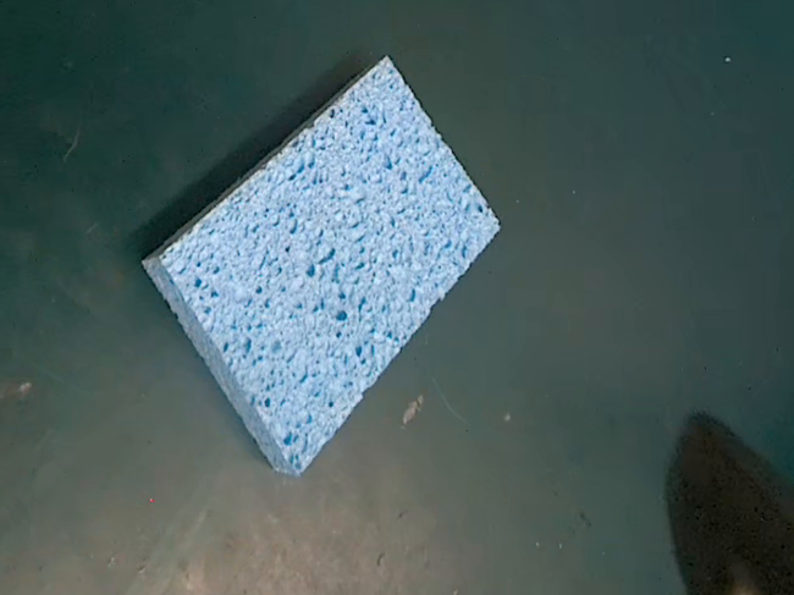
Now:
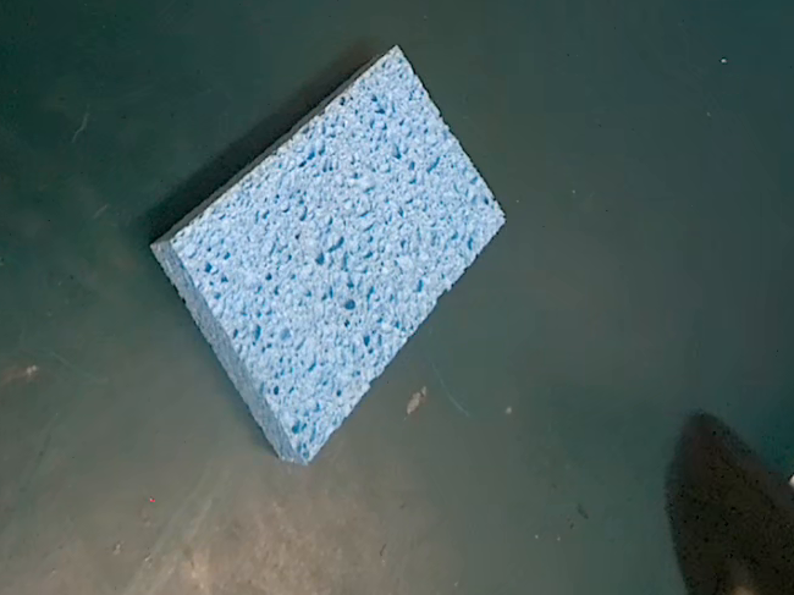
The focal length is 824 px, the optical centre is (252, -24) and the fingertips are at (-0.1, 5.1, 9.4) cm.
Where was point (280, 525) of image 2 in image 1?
[275, 536]
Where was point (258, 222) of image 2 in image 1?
[248, 236]
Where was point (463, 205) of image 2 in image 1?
[456, 214]
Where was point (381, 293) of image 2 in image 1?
[373, 304]
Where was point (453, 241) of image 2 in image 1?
[447, 250]
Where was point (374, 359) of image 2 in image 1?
[366, 370]
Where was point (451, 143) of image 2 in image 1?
[443, 152]
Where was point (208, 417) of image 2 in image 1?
[201, 430]
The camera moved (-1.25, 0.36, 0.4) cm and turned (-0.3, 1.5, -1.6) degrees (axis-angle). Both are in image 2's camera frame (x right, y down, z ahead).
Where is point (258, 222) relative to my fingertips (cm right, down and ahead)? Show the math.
Same point in image 1: (248, 236)
Lens distortion: small
Corrected for the turn = (248, 236) rotated by (0.3, -1.5, 1.6) degrees = (219, 231)
Disparity in x = 219 - 258 = -39 px
Pixels from centre = 219 - 252 = -33 px
Depth = (focal length * move right - pixels from centre * move ahead) / disparity = (824 * (-1.25) - (-33) * 0.4) / (-39) = (-1030 - (-13.2)) / (-39) = -1016.8 / (-39) = 26.1 cm
Right of the camera ~ 0.2 cm
Down from the camera ~ 7.3 cm
Offset = (right, down, depth) - fingertips = (0.2, 7.3, 26.1) - (-0.1, 5.1, 9.4) = (0.3, 2.2, 16.7) cm
Would the fingertips close on that exact spot? no
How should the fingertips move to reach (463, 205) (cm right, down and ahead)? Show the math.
Same point in image 1: (456, 214)
Lens distortion: small
Corrected for the turn = (456, 214) rotated by (0.3, -1.5, 1.6) degrees = (426, 213)
Disparity in x = 426 - 463 = -37 px
Pixels from centre = 426 - 252 = 174 px
Depth = (focal length * move right - pixels from centre * move ahead) / disparity = (824 * (-1.25) - 174 * 0.4) / (-37) = (-1030 - 69.6) / (-37) = -1099.6 / (-37) = 29.7 cm
Right of the camera ~ 7.6 cm
Down from the camera ~ 7.7 cm
Offset = (right, down, depth) - fingertips = (7.6, 7.7, 29.7) - (-0.1, 5.1, 9.4) = (7.7, 2.6, 20.3) cm
Would the fingertips close on that exact spot? no
